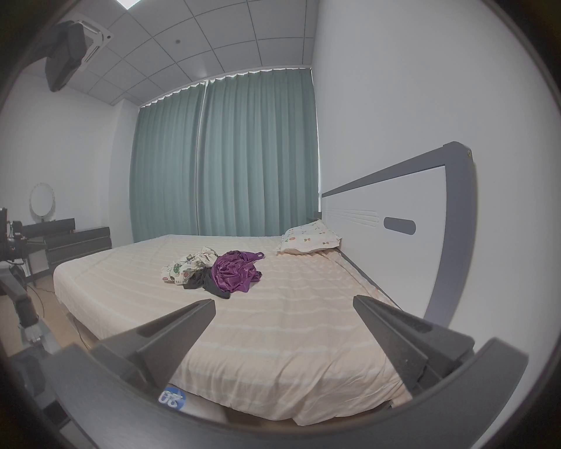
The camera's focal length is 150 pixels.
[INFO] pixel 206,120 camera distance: 184.2 cm
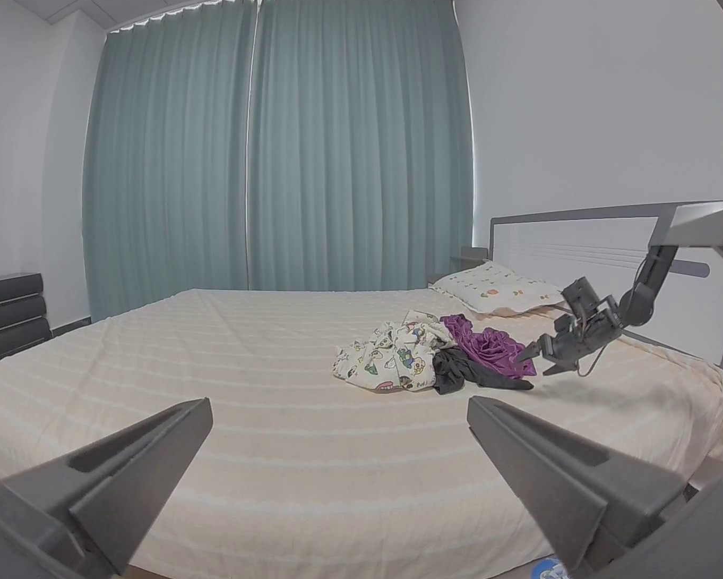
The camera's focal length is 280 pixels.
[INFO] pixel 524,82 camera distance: 115.6 cm
